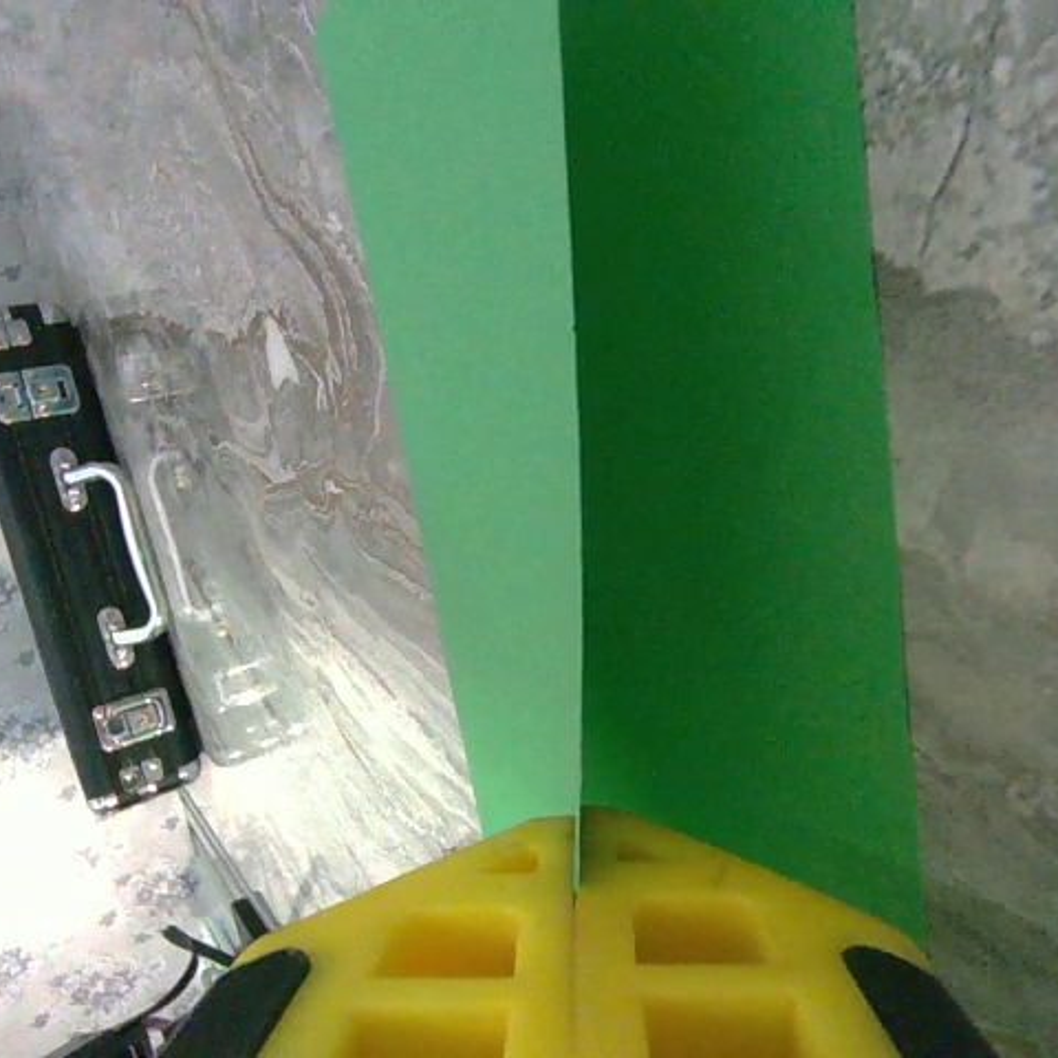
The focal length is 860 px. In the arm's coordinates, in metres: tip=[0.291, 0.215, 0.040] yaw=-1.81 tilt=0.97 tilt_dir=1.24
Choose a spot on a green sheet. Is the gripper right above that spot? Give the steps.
Green sheet: at (732, 633)
Where the gripper would land: (705, 791)
Gap right in the picture ≈ 0.002 m
Gap up in the picture ≈ 0.021 m
Picture right, in the arm's axes = (cos(yaw), sin(yaw)) = (cos(-1.81), sin(-1.81)) = (-0.237, -0.972)
Picture up, in the arm's axes = (-sin(yaw), cos(yaw)) = (0.972, -0.237)
Move = gap right * picture right + gap up * picture up = 0.002 * (-0.237, -0.972) + 0.021 * (0.972, -0.237) = (0.020, -0.007) m
New position = tip + move = (0.291, 0.215) + (0.020, -0.007) = (0.311, 0.208) m
Length of the move = sqrt(0.020^2 + (-0.007)^2) = 0.021 m
Lined up (within 0.02 m)? 0.021 >= 0.02, so no
